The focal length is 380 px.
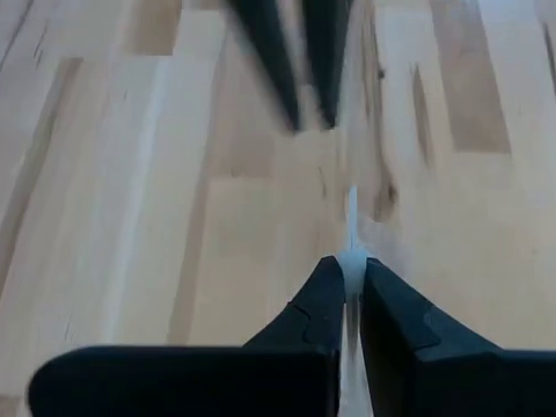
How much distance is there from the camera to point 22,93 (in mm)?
307

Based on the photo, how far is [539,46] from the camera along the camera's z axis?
0.30 metres

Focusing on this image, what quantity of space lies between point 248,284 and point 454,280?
5.13 inches

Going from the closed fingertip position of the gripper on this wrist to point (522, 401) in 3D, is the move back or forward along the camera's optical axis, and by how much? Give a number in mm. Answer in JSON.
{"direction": "back", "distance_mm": 75}

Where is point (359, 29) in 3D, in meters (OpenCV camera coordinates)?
(0.071, -0.154, 0.317)

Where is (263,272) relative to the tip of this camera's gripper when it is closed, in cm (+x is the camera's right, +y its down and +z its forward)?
(-3.0, 2.0, 13.0)

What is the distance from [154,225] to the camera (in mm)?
256

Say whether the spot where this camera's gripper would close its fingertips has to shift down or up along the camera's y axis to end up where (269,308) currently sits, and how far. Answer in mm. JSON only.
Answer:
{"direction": "down", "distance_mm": 41}

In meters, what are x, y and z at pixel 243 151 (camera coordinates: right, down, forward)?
(-0.024, -0.041, 0.275)

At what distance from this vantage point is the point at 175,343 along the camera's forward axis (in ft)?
0.74

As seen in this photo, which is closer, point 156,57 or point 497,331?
point 497,331

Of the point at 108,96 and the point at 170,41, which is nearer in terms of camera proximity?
the point at 108,96

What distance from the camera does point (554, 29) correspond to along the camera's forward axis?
1.006ft

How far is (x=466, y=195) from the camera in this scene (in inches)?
9.86

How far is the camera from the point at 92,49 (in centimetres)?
32.2

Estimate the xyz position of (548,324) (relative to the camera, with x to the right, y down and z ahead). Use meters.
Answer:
(0.166, 0.072, 0.213)

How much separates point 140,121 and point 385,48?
204 millimetres

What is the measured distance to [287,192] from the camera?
0.26 meters

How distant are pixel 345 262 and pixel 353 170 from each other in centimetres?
17.3

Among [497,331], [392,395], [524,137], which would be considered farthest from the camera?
[524,137]

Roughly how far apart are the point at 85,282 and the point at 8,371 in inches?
2.35

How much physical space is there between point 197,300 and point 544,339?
0.21 m

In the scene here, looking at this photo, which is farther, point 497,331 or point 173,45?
point 173,45

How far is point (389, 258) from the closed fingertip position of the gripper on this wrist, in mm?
139

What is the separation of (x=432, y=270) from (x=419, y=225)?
0.03 metres

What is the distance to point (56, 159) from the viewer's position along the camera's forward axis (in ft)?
0.92

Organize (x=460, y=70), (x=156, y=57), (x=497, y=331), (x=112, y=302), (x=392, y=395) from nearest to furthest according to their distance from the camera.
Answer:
(x=392, y=395) → (x=497, y=331) → (x=112, y=302) → (x=460, y=70) → (x=156, y=57)
